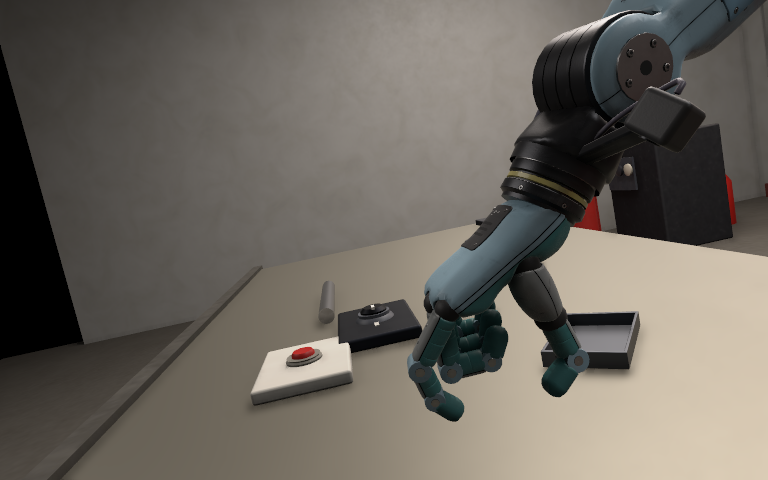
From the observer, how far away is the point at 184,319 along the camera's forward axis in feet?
18.28

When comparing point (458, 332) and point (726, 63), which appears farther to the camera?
point (726, 63)

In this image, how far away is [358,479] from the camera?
496mm

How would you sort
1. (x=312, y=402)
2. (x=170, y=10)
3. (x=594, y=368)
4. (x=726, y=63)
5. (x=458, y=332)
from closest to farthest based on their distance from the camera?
1. (x=458, y=332)
2. (x=594, y=368)
3. (x=312, y=402)
4. (x=170, y=10)
5. (x=726, y=63)

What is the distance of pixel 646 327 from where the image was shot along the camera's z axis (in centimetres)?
72.7

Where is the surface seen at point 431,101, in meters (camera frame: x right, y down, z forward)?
(0.527, -1.535, 5.593)

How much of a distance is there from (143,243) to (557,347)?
5.78m

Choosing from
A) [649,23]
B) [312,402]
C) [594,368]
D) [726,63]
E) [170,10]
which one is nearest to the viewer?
[649,23]

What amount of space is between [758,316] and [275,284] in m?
1.42

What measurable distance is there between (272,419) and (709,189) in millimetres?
4701

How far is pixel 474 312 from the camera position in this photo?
32.2cm

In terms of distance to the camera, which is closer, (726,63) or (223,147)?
(223,147)

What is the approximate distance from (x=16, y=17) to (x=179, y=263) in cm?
295.4

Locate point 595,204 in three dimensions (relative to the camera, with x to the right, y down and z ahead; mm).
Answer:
(1843, -309, 4396)

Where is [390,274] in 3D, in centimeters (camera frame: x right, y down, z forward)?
(2.0, 10.5, 153.7)

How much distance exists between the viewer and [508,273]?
1.062ft

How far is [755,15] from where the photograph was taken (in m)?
5.63

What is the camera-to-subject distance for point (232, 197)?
18.020 ft

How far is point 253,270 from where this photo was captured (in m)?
2.21

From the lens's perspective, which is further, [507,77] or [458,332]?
[507,77]

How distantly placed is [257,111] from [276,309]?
14.716ft

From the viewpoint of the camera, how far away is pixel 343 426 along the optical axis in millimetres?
613

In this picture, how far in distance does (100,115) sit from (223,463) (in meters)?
5.69
